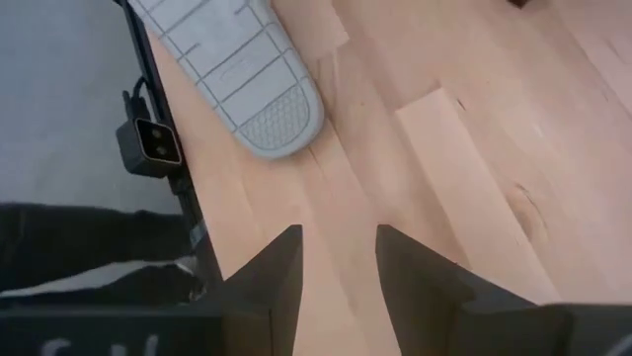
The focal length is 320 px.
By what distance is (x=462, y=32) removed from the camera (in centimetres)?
25.2

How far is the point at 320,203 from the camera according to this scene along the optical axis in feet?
0.898

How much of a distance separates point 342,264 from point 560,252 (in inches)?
6.02

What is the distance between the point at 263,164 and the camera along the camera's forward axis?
29.5 cm

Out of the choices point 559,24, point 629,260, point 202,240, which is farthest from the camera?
point 202,240

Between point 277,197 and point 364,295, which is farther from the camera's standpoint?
point 277,197

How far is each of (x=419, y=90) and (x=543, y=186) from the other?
0.113m

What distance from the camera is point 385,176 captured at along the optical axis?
259 mm

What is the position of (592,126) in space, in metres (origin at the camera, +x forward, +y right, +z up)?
(0.217, 0.191, 0.037)

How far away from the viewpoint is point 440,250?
24.0cm

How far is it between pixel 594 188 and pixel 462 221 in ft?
0.281

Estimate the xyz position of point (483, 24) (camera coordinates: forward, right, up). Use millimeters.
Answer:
(247, 133, 121)

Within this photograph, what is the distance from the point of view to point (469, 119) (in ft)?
0.798

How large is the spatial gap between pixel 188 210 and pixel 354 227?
16.6cm

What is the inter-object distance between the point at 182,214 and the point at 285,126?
0.145 m

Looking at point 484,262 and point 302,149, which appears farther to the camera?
point 302,149

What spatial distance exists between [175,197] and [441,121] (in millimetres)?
258

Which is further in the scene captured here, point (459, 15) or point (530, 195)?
point (459, 15)

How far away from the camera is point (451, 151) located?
0.245m

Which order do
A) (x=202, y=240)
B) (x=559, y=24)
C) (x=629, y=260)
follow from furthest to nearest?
(x=202, y=240) → (x=559, y=24) → (x=629, y=260)

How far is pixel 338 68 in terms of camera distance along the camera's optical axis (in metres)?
0.283

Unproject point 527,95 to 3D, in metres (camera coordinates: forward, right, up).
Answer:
(0.232, 0.157, 0.062)

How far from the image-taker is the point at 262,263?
76 mm
